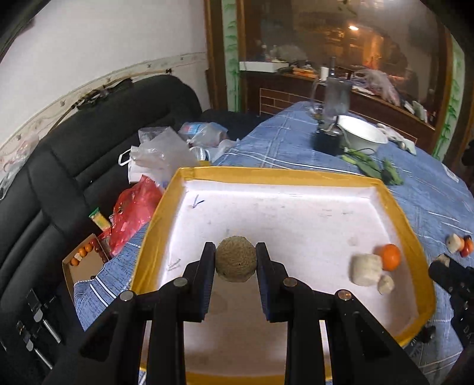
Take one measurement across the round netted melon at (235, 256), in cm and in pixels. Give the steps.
Physical size ≈ 3.0 cm
Endpoints: (235, 235), (235, 282)
Size in pixels = 282 − 235 = 47 px
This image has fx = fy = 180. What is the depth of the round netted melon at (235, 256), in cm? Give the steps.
Distance from the camera = focal length × physical size ÷ size in pixels = 180 × 3.0 ÷ 47 = 11.5 cm
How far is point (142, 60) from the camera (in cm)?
77.3
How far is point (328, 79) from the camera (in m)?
0.370
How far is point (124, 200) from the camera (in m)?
0.468
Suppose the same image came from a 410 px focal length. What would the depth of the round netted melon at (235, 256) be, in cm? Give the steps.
Distance from the camera = focal length × physical size ÷ size in pixels = 410 × 3.0 ÷ 47 = 26.2 cm
